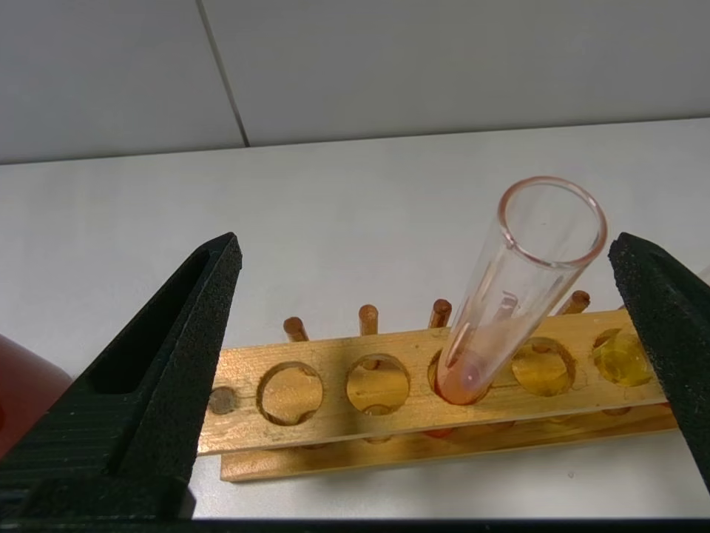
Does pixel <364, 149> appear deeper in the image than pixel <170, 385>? Yes.
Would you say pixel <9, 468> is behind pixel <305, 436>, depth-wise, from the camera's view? No.
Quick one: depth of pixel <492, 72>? 30.4 cm or so.
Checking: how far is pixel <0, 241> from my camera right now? Pixel <0, 241> sits about 31.5 cm away.
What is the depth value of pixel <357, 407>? The camera is 16.8 cm from pixel <357, 407>.
